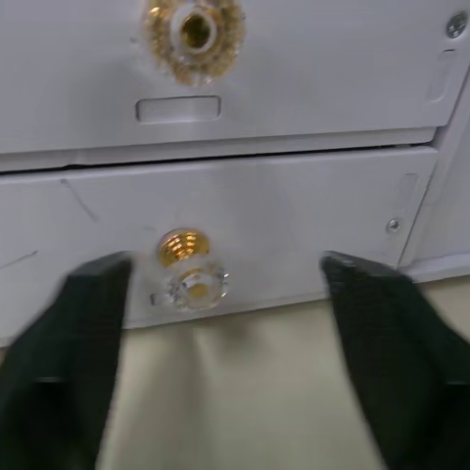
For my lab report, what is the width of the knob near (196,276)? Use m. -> Just about 0.016 m.
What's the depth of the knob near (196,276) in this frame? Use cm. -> Roughly 10.5 cm from the viewpoint.
